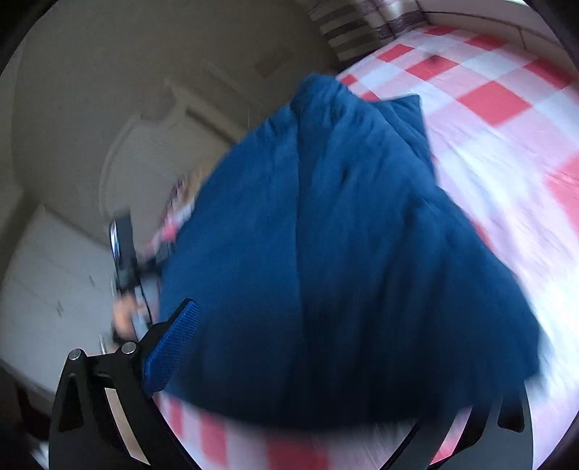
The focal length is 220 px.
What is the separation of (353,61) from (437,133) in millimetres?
627

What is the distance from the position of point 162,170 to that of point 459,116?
1.369 metres

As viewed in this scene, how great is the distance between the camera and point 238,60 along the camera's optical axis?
0.729m

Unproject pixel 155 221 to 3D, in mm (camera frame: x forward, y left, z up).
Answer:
(1427, 1002, 136)

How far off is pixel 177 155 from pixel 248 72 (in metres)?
0.589

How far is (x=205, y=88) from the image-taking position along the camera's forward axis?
0.821 metres

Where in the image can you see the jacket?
(343, 253)

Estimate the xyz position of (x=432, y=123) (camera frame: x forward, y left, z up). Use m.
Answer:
(0.139, -0.118, 0.096)

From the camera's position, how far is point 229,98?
0.875 metres

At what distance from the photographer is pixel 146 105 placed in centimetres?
82.0

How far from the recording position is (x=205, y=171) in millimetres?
1049

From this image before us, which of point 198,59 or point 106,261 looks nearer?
point 198,59

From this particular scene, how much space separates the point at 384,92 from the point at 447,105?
9.2 cm

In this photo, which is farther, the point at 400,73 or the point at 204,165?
the point at 204,165

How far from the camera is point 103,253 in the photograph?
64.12 inches

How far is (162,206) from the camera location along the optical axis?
1.329m

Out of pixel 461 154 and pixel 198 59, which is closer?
pixel 461 154

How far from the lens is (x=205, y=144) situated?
40.71 inches
